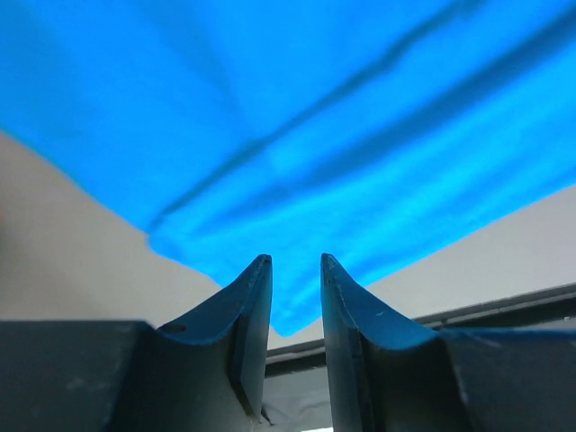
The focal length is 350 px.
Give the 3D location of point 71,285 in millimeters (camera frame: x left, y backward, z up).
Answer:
(160, -251, -50)

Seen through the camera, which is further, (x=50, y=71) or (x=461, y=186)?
(x=461, y=186)

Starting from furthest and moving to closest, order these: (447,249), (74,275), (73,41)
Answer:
(74,275), (447,249), (73,41)

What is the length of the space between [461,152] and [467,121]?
16 mm

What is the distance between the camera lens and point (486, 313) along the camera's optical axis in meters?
0.262

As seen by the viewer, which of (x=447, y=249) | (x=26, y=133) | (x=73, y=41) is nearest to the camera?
(x=73, y=41)

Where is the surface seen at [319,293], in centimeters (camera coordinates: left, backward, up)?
(-1.8, -24.3, -5.3)

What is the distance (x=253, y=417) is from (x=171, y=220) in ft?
0.450

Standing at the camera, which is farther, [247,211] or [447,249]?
[447,249]

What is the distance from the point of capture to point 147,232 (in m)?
0.215

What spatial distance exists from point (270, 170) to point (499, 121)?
11.2 cm

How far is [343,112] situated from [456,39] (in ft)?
0.178

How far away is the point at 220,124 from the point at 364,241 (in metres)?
0.107

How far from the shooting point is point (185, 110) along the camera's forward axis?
165 millimetres

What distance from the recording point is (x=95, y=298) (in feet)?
0.854

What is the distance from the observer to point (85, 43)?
14.8cm

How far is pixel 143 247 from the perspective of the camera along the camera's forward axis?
0.737ft

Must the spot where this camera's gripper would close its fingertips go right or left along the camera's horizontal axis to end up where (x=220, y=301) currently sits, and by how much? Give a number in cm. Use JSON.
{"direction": "left", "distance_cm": 2.0}

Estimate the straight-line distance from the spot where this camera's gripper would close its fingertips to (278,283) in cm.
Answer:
9.2

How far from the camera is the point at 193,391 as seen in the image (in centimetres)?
5.3

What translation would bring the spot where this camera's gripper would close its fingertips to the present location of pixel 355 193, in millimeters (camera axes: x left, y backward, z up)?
(-33, -40, 32)

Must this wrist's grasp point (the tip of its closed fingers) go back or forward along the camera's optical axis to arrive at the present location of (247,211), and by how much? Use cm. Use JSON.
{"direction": "forward", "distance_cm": 5.1}

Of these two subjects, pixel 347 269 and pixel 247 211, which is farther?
pixel 347 269

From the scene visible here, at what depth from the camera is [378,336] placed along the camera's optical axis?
69mm

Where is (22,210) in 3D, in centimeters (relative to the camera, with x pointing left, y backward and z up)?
(16.1, -20.7, 0.4)

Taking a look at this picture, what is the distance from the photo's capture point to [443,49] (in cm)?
14.6

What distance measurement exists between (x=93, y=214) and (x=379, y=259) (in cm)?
17.7
